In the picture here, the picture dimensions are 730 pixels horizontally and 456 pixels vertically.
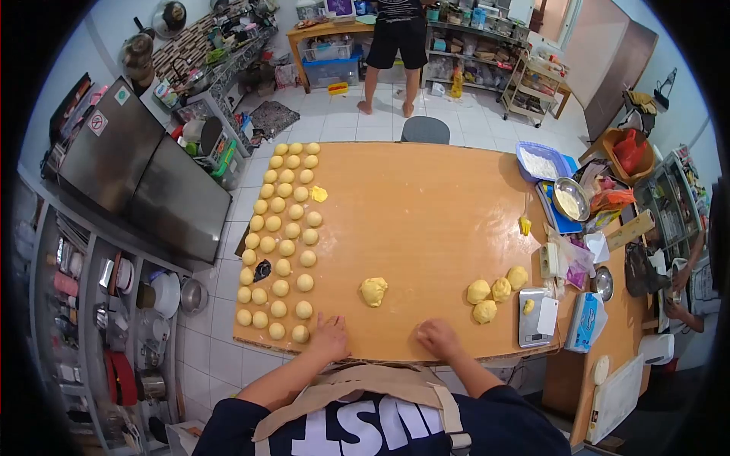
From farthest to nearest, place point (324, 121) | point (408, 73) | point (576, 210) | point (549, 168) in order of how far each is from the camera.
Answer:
1. point (324, 121)
2. point (408, 73)
3. point (549, 168)
4. point (576, 210)

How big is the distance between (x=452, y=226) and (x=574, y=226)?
48.3 centimetres

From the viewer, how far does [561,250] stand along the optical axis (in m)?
0.58

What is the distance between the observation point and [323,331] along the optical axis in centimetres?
49.3

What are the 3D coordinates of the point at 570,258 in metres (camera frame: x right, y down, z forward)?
(0.646, 0.069, 0.546)

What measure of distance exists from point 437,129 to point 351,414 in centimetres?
132.6

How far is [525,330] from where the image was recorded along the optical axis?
521mm

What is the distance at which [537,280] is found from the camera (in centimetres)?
58.3

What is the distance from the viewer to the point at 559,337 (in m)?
0.50

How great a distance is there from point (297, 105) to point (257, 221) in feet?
6.11

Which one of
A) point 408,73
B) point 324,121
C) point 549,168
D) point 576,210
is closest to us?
point 576,210

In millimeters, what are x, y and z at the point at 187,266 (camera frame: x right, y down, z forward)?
(-1304, 209, 1284)

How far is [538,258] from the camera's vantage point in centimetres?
60.3

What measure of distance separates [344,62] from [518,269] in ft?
7.31

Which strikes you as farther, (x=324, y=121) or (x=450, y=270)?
(x=324, y=121)

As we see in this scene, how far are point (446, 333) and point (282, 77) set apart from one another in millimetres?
2664

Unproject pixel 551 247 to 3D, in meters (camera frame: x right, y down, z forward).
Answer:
(0.564, 0.032, 0.570)

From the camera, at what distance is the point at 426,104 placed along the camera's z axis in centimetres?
192.3

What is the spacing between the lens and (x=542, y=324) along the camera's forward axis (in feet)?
1.70

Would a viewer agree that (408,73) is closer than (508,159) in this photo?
No

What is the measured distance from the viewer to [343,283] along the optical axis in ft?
2.06

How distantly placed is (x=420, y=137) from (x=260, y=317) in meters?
1.14
